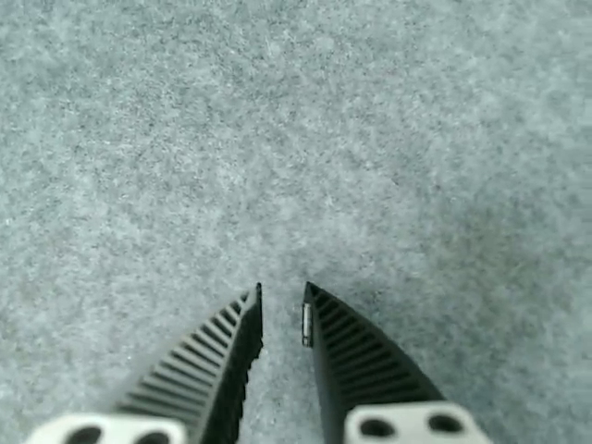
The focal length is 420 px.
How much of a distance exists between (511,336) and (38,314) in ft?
0.584

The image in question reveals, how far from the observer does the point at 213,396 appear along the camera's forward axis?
83mm

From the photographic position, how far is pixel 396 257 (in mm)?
162

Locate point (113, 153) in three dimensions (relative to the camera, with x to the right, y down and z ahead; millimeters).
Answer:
(-72, -28, 167)

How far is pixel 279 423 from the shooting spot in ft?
0.503

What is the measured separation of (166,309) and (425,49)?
0.147 metres

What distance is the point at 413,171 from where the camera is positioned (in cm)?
16.7

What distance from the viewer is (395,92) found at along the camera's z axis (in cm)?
17.1

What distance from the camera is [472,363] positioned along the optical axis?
0.157 metres

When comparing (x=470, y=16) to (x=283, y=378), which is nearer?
(x=283, y=378)

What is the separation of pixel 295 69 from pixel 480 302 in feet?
0.386

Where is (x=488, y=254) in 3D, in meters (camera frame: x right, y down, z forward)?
(0.075, 0.013, 0.163)

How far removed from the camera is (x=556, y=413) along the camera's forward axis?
0.154 meters

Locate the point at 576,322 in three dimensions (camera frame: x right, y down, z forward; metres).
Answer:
(0.107, 0.038, 0.159)

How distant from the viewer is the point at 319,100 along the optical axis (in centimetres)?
17.1

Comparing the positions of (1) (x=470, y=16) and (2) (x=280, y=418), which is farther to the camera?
(1) (x=470, y=16)

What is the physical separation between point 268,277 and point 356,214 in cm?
4.2

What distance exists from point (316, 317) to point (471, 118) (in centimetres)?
11.0

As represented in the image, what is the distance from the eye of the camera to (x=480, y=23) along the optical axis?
0.176 metres

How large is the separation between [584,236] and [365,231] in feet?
0.280
